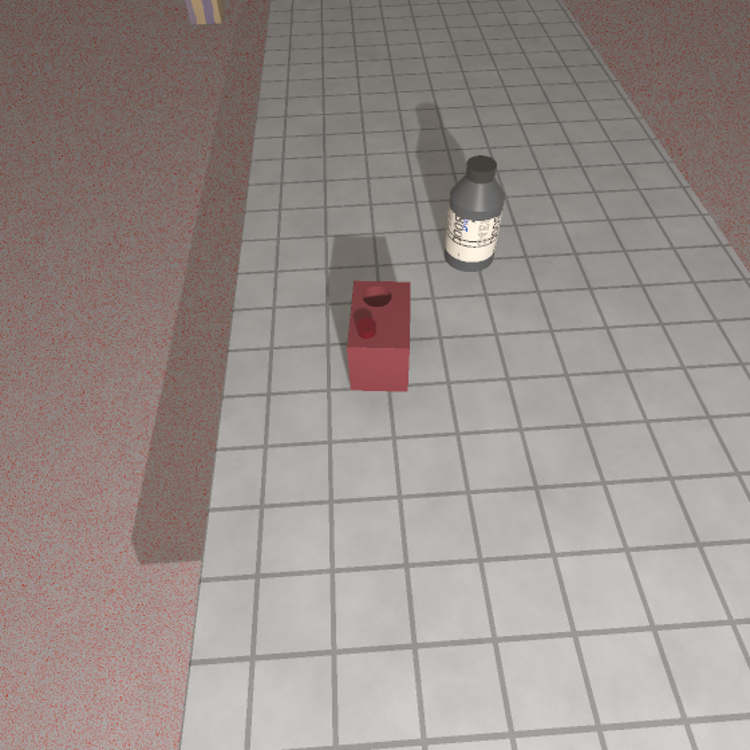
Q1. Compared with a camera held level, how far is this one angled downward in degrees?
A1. 52

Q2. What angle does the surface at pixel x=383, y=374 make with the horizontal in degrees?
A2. 90

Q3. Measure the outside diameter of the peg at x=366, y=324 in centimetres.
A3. 1.7

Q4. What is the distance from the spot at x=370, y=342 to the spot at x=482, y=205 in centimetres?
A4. 20.0

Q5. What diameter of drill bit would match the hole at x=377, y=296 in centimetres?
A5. 2.8

